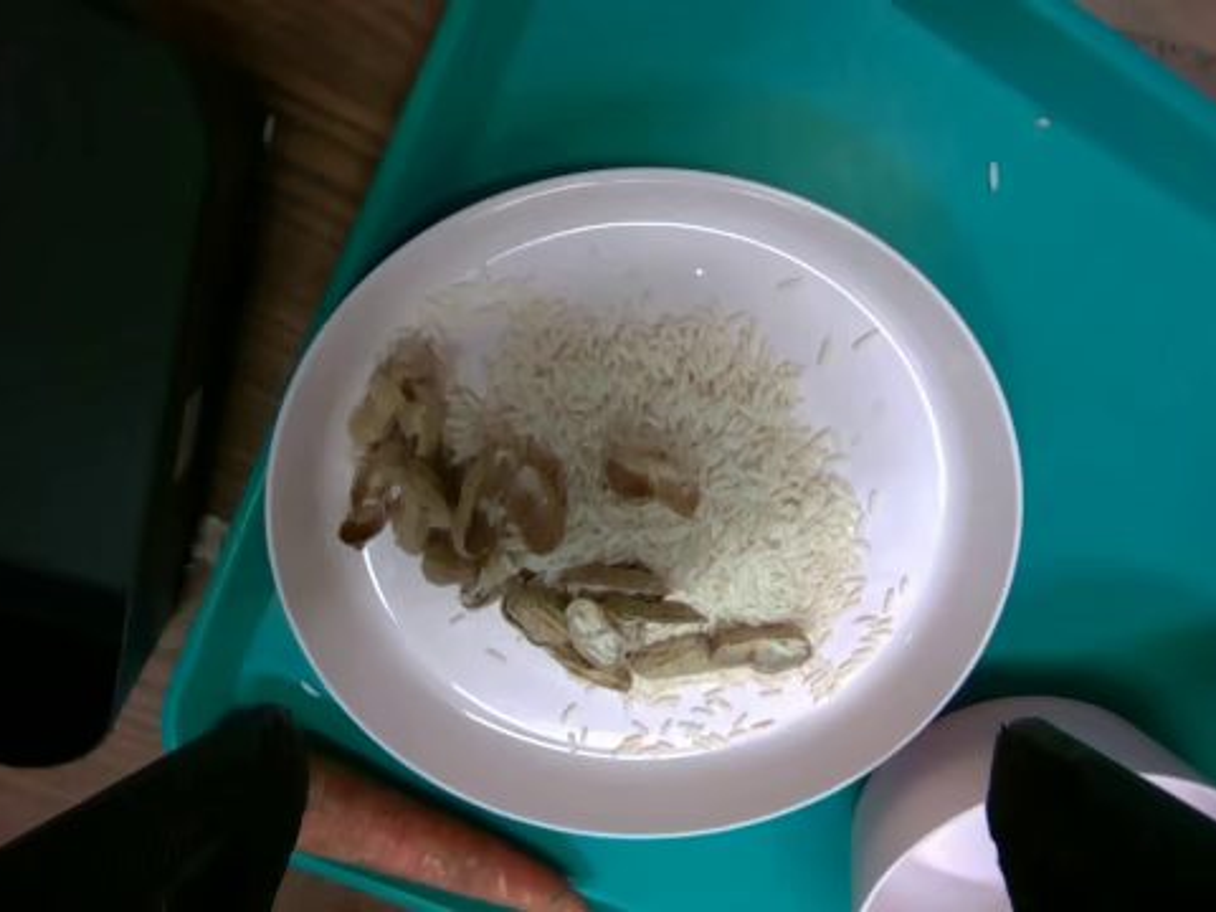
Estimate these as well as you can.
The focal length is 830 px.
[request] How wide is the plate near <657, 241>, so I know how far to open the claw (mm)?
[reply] Approx. 182 millimetres
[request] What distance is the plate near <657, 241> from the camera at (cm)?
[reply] Approx. 19.0 centimetres
